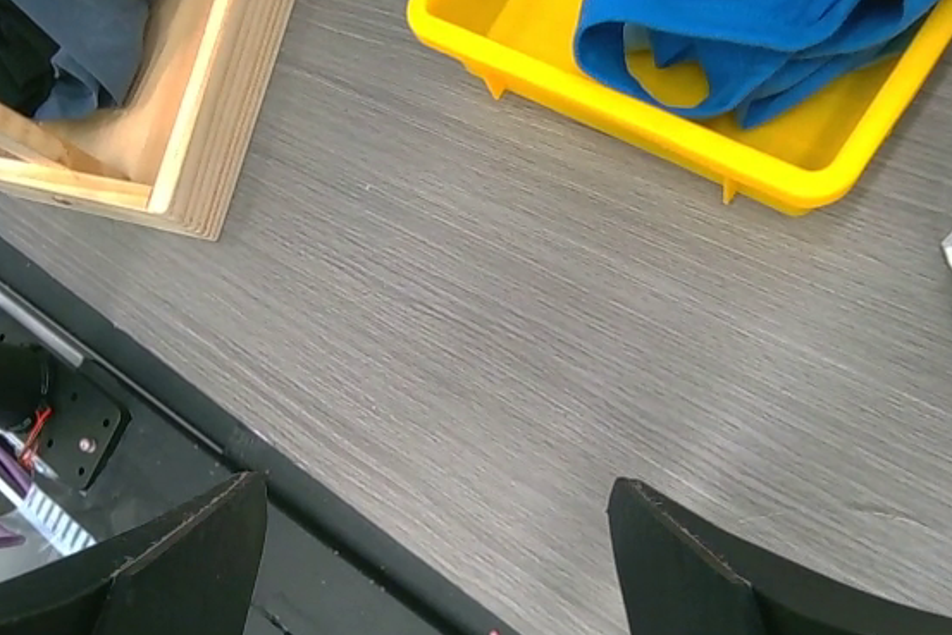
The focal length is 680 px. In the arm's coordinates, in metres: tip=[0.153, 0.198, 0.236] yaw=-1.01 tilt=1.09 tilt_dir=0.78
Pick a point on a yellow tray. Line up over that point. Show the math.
Yellow tray: pixel (791, 178)
Going straight down, the gripper lands at: (606, 514)
Gap right in the image ≈ 0.094 m
Gap up in the image ≈ 0.138 m
Image right, in the arm's axes = (cos(yaw), sin(yaw)) = (cos(-1.01), sin(-1.01)) = (0.532, -0.847)
Image up, in the arm's axes = (-sin(yaw), cos(yaw)) = (0.847, 0.532)
Move = gap right × image right + gap up × image up = 0.094 × (0.532, -0.847) + 0.138 × (0.847, 0.532) = (0.167, -0.006) m
Target = tip + move = (0.153, 0.198) + (0.167, -0.006) = (0.320, 0.192) m
Length of the move = √(0.167² + (-0.006)²) = 0.167 m
Lined up before the move (within 0.02 m)? 0.167 ≥ 0.02, so no
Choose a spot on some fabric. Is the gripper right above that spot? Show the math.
Fabric: pixel (766, 50)
Going straight down, the gripper lands at: (606, 514)
Gap right in the image ≈ 0.089 m
Gap up in the image ≈ 0.204 m
Image right, in the arm's axes = (cos(yaw), sin(yaw)) = (cos(-1.01), sin(-1.01)) = (0.532, -0.847)
Image up, in the arm's axes = (-sin(yaw), cos(yaw)) = (0.847, 0.532)
Move = gap right × image right + gap up × image up = 0.089 × (0.532, -0.847) + 0.204 × (0.847, 0.532) = (0.220, 0.033) m
Target = tip + move = (0.153, 0.198) + (0.220, 0.033) = (0.373, 0.231) m
Length of the move = √(0.220² + 0.033²) = 0.222 m
Lined up (within 0.02 m)? 0.222 ≥ 0.02, so no
